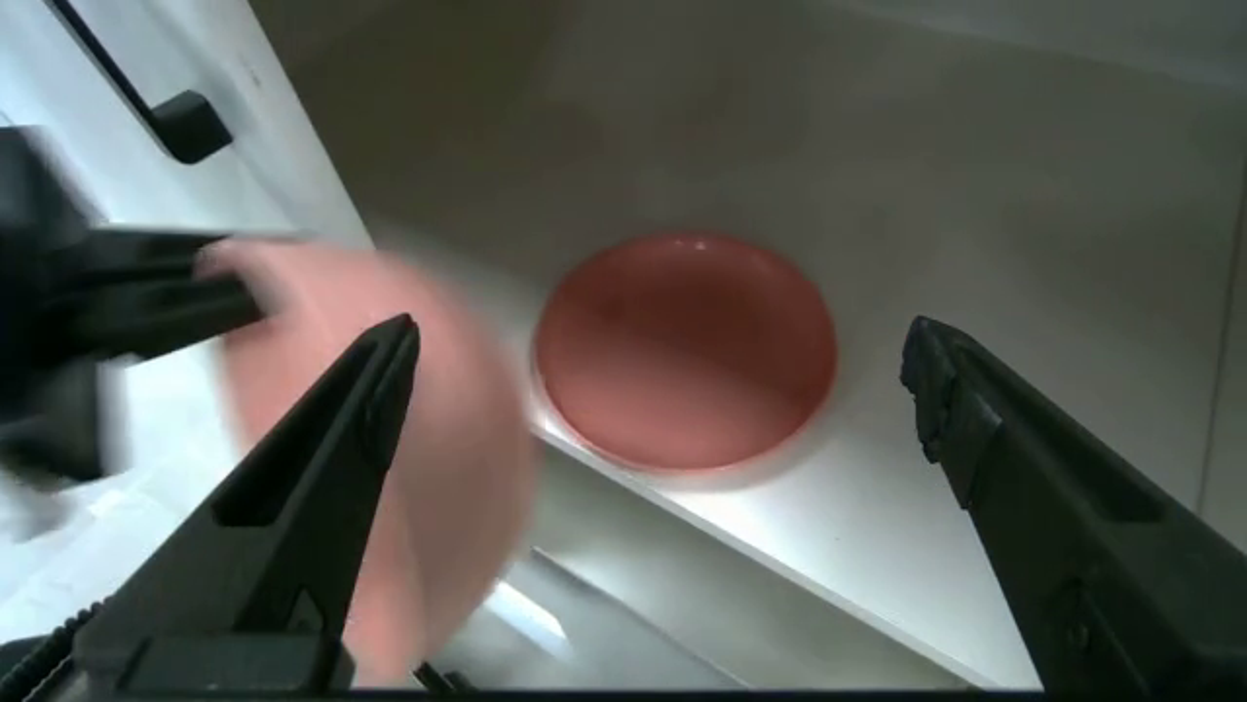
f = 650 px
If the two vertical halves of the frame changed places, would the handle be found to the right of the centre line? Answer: yes
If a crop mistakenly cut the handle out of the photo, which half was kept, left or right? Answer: right
